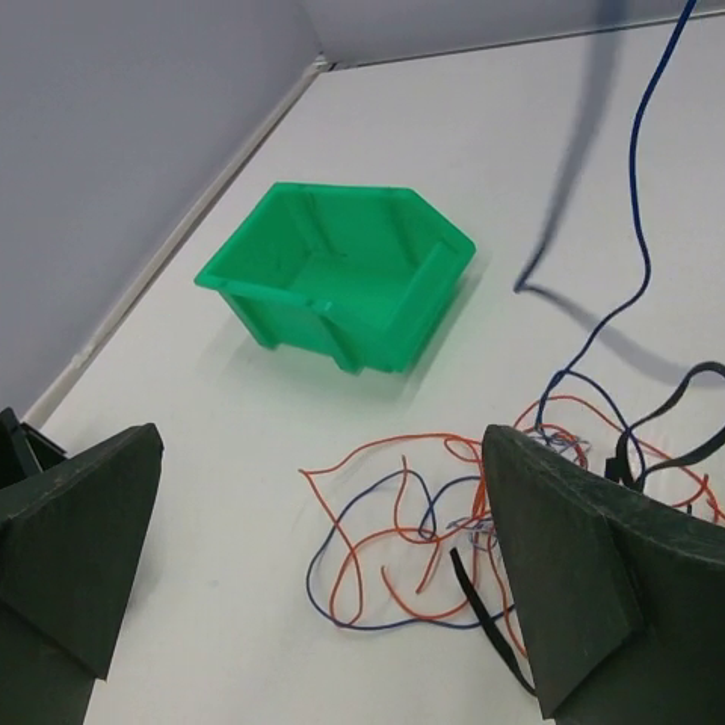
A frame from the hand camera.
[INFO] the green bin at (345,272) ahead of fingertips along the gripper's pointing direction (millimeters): 315
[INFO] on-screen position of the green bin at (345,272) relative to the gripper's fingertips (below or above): above
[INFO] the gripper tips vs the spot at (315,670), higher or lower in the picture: higher
